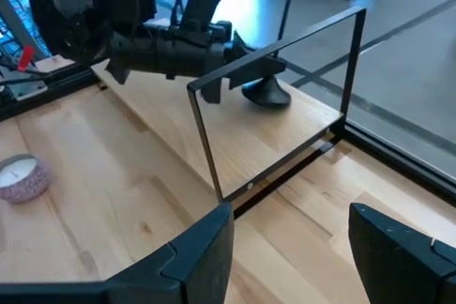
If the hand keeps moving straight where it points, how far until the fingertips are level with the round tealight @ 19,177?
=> 9.6 in
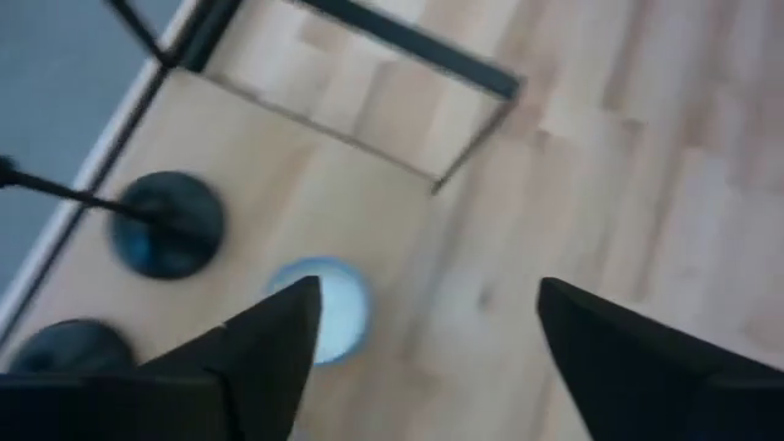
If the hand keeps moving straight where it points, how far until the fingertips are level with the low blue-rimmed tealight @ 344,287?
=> 4.0 in
